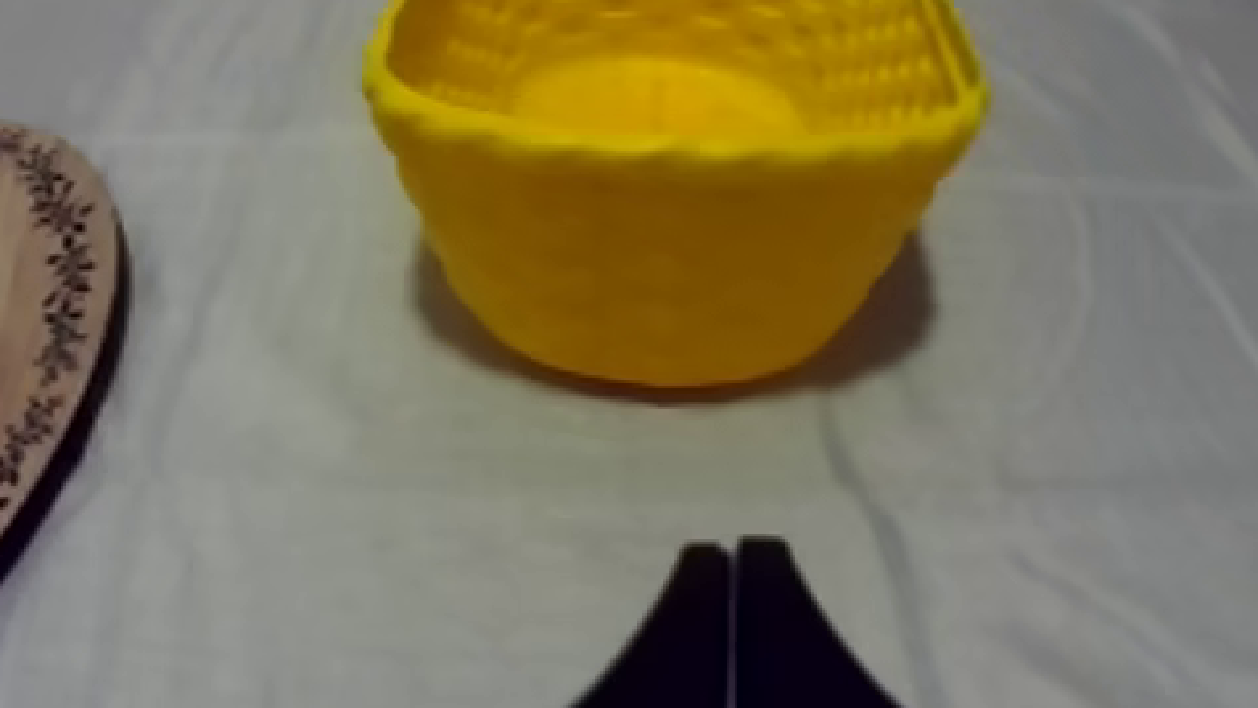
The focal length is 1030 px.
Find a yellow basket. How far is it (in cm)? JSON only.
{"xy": [677, 96], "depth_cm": 45.1}
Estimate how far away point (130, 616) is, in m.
0.249
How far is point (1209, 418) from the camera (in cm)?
36.6
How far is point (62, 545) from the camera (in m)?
0.259
